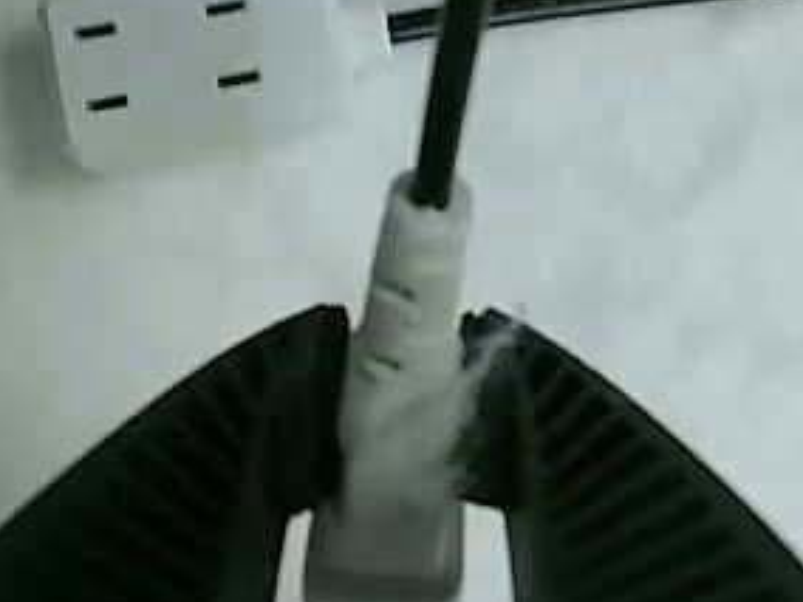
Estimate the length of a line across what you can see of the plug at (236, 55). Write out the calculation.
True size ~ 5.9 cm
Endpoints: (56, 87), (385, 29)
Size in pixels = sqrt((385 - 56)**2 + (87 - 29)**2) = 334 px
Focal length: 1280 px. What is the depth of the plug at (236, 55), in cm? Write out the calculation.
Distance = focal length * true size / size in pixels = 1280 * 5.9 / 334 = 22.6 cm
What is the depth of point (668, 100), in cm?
22.6
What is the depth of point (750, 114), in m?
0.225
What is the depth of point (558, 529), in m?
0.103
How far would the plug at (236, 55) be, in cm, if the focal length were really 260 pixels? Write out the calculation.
Distance = focal length * true size / size in pixels = 260 * 5.9 / 334 = 4.6 cm
